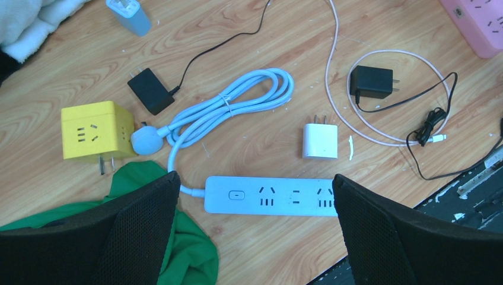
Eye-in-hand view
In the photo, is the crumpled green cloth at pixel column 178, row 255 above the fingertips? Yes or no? No.
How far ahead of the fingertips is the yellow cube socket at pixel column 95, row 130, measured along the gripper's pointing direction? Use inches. 4.2 inches.
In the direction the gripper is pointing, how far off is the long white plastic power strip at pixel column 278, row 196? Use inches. 2.7 inches.
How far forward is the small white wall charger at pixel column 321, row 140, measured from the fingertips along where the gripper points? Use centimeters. 12.9 centimeters.
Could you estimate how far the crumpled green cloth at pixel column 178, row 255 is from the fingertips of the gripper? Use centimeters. 19.0 centimeters.
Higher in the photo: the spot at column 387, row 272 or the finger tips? The finger tips.
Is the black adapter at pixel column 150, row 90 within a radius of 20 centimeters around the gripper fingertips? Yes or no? No.
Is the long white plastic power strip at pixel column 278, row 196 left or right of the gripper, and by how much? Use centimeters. Right: 2.6 centimeters.
